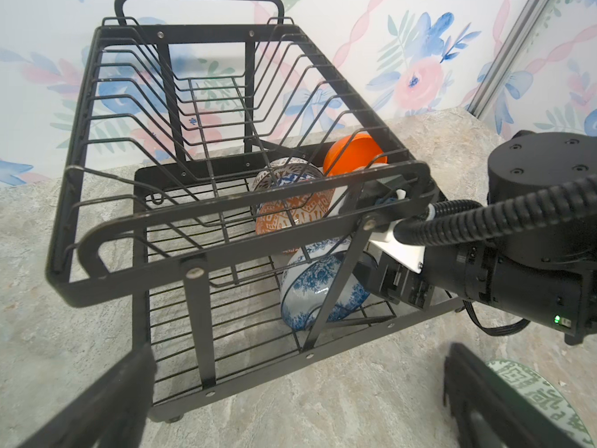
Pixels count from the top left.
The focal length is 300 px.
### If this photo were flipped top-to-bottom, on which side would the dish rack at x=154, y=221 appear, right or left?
left

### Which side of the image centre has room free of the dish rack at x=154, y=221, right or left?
right

